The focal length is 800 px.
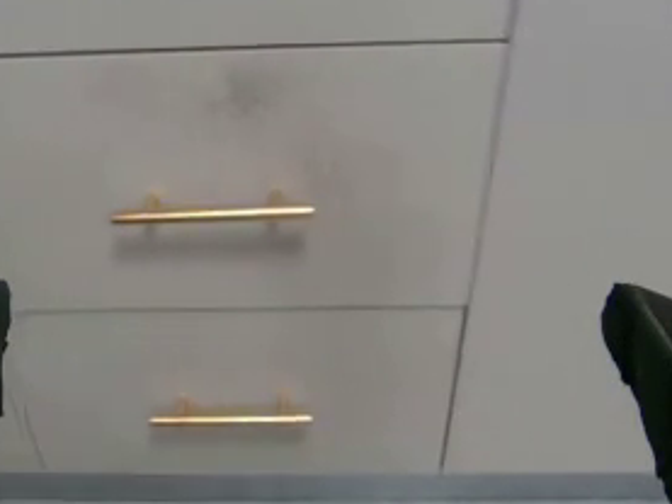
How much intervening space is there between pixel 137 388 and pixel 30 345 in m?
0.11

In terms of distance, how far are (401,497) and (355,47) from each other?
51.2cm

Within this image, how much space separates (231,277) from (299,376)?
13.7cm

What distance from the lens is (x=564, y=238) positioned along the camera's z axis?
67.5 centimetres

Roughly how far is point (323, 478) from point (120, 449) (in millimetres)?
228

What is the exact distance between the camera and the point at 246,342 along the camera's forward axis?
725mm

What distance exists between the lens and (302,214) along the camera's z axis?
62.6 centimetres

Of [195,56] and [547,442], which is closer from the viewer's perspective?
[195,56]

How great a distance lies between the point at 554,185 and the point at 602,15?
133 millimetres

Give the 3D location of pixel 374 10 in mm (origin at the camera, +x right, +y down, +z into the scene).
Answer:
(24, -162, 552)

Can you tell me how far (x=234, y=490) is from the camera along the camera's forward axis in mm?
854

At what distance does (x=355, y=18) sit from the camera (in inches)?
21.84

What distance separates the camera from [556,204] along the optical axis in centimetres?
65.5

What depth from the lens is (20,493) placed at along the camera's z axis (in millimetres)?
832

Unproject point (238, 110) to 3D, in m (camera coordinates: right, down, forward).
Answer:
(-0.073, -0.104, 0.587)

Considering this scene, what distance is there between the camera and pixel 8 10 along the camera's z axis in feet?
1.74

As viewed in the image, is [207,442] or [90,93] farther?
[207,442]

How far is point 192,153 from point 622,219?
0.35 meters

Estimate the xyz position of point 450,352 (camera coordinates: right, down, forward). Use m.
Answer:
(0.104, 0.095, 0.746)

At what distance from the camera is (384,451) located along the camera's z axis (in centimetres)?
83.6

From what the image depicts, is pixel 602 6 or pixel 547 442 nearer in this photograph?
pixel 602 6
